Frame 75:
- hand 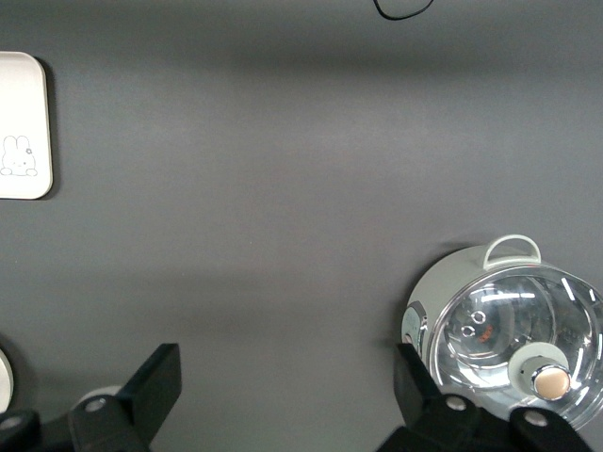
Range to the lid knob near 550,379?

about 40.7 centimetres

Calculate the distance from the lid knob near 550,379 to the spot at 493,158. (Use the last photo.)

about 31.5 centimetres

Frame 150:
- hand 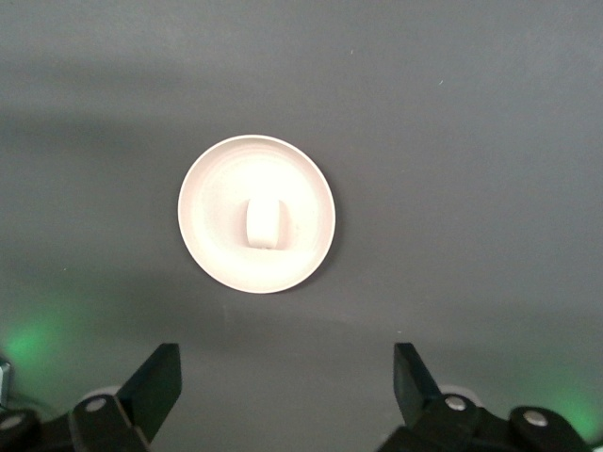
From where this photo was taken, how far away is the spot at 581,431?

about 48.5 centimetres

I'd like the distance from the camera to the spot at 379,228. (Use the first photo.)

about 57.4 centimetres

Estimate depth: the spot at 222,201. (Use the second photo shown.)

about 46.6 centimetres

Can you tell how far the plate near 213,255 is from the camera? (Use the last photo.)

about 47.8 centimetres

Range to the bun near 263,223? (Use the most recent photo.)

about 42.3 centimetres

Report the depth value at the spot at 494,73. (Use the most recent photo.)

about 40.0 centimetres

